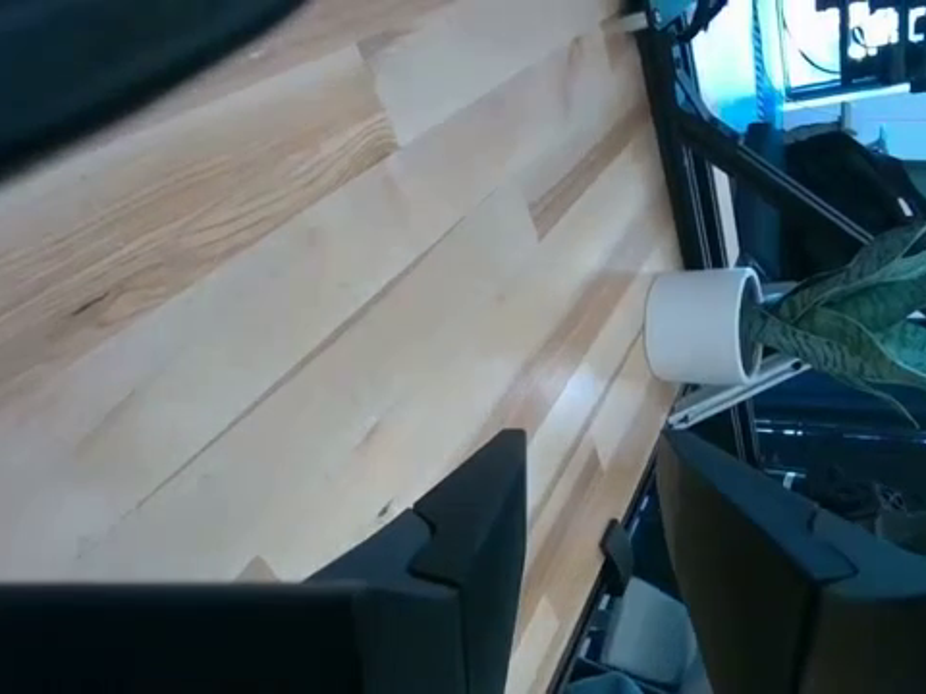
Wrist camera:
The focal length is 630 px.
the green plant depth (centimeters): 44.8
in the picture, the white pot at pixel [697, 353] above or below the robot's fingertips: above
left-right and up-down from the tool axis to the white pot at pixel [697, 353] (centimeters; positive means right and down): 11.3, 11.3
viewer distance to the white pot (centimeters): 49.5
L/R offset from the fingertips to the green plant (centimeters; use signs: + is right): 20.0
